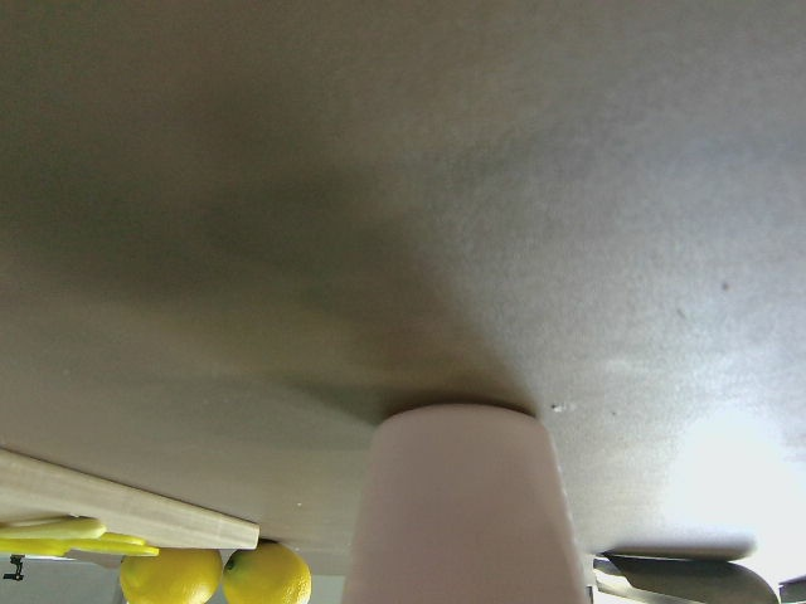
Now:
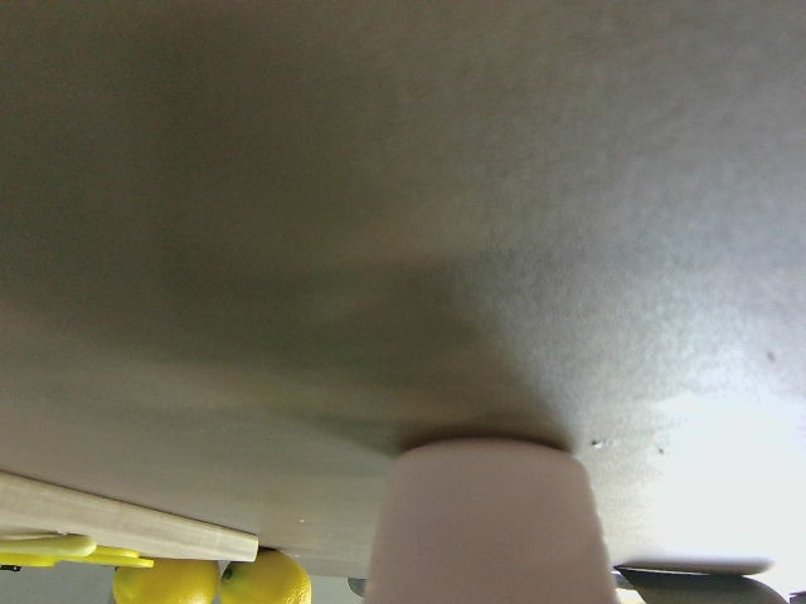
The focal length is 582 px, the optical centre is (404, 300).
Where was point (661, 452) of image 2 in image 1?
[615, 415]
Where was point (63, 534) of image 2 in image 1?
[74, 516]
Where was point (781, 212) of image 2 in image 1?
[651, 184]
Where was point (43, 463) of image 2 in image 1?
[59, 443]
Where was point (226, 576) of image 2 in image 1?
[228, 567]
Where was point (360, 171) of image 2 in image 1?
[327, 157]
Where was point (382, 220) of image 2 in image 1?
[347, 197]
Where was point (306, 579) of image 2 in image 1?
[306, 570]
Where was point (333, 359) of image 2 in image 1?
[317, 324]
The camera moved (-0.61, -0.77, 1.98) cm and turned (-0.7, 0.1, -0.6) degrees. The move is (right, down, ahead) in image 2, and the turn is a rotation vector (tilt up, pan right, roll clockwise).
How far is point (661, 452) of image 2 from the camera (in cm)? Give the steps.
In image 1: (615, 415)
Lens distortion: small
With the camera's turn undone = (615, 415) rotated by (0.7, -0.1, 0.6) degrees = (612, 410)
Shift in x = 612 − 661 = -49 px
Pixels from centre = 612 − 404 = 208 px
Depth = (focal length × move right − pixels from centre × move ahead) / shift = (582 × (-0.61) − 208 × 1.98) / (-49) = (-355.02 − 411.84) / (-49) = -766.86 / (-49) = 15.7 cm
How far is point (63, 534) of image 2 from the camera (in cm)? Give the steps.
In image 1: (74, 516)
Lens distortion: small
With the camera's turn undone = (74, 516) rotated by (0.7, -0.1, 0.6) degrees = (72, 505)
Shift in y = 505 − 534 = -29 px
Pixels from centre = 505 − 300 = 205 px
Depth = (focal length × move down − pixels from centre × move ahead) / shift = (582 × (-0.77) − 205 × 1.98) / (-29) = (-448.14 − 405.9) / (-29) = -854.04 / (-29) = 29.4 cm
